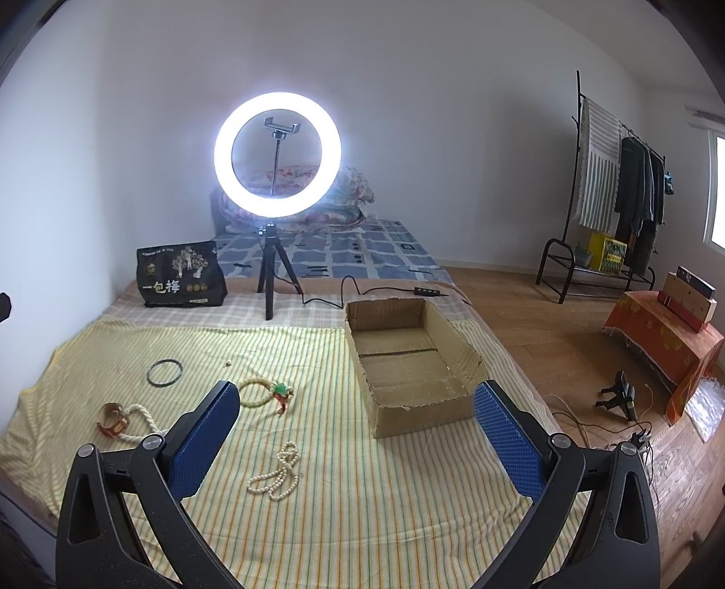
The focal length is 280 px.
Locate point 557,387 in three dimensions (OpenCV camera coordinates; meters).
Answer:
(0.771, 0.330, 0.834)

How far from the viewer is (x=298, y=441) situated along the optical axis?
1.028 feet

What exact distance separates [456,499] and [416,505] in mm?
47

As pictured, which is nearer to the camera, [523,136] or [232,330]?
[232,330]

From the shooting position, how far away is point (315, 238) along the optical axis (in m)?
1.229

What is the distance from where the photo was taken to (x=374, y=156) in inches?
61.64

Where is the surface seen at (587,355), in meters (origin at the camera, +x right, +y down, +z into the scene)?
(1.133, 0.268, 1.000)

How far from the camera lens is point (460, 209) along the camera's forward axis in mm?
1749

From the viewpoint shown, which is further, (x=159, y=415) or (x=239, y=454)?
(x=159, y=415)

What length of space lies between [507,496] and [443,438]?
0.121 metres

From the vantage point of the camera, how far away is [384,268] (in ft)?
3.002

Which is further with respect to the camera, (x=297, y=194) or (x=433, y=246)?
(x=433, y=246)

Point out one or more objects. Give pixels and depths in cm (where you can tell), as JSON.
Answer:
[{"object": "bangle", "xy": [165, 373]}, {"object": "small pearl strand", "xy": [277, 473]}, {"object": "green charm", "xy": [265, 392], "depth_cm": 38.5}, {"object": "empty cardboard box", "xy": [409, 358], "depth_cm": 46.7}]

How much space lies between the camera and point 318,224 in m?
1.303

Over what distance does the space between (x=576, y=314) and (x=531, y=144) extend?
122.8 centimetres

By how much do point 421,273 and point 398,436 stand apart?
0.649 m

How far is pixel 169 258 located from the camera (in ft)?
1.817

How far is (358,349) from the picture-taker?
48.6 centimetres
